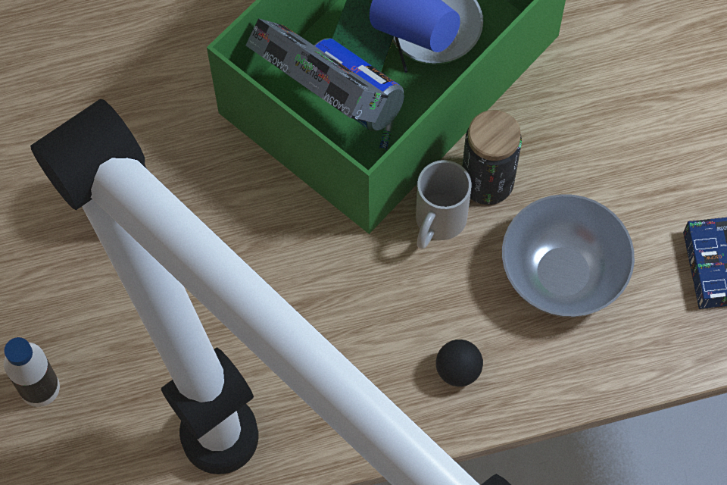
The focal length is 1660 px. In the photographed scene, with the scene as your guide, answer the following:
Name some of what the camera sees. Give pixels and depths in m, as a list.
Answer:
- box (316,71): 1.967 m
- jar (491,155): 1.976 m

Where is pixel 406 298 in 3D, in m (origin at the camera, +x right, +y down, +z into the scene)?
(0.053, 0.069, 2.054)

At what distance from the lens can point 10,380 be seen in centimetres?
194.1

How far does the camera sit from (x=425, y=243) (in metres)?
2.04

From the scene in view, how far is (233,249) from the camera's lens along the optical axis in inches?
81.92

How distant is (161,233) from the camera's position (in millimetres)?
1456

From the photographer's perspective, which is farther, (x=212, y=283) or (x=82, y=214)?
(x=82, y=214)

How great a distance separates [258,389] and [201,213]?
0.25 m

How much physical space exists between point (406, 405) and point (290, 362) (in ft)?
1.89

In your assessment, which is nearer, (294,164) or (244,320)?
(244,320)

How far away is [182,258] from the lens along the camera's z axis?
145.4 cm

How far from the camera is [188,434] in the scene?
1.95m

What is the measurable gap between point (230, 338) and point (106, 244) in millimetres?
490

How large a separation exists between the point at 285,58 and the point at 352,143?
18.4 cm

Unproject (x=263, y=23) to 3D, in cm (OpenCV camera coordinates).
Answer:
(-12.2, -26.6, 202.3)

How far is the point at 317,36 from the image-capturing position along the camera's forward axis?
2.20m

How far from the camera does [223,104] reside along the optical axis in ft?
6.95

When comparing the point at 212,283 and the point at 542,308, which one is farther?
the point at 542,308
